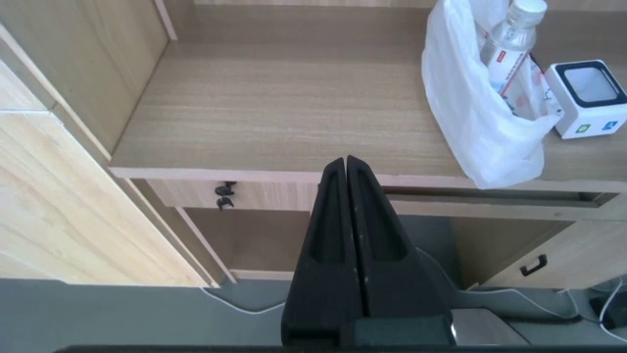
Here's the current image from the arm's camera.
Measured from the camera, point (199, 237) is 0.768 meters away.
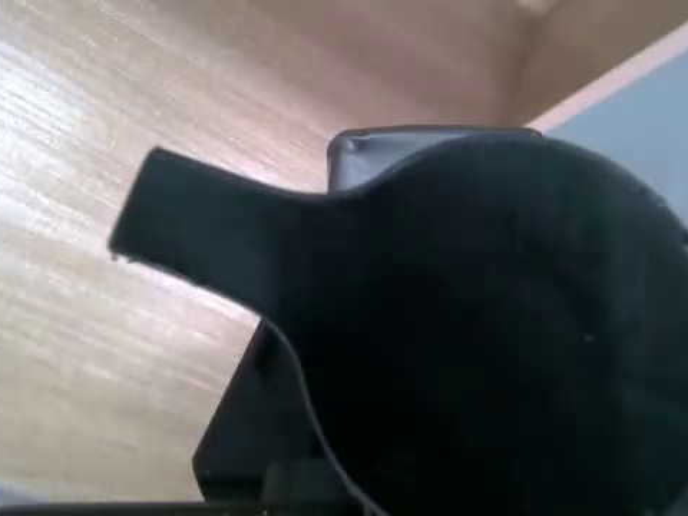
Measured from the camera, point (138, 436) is 0.262 meters away.
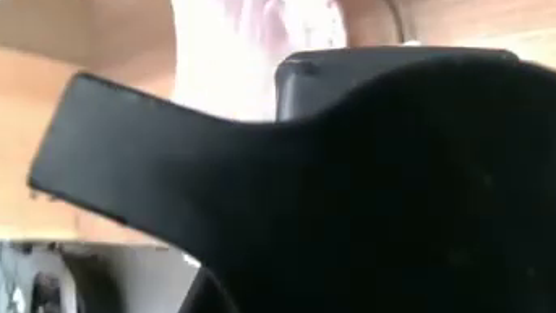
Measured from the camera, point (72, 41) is 1.024 meters away.
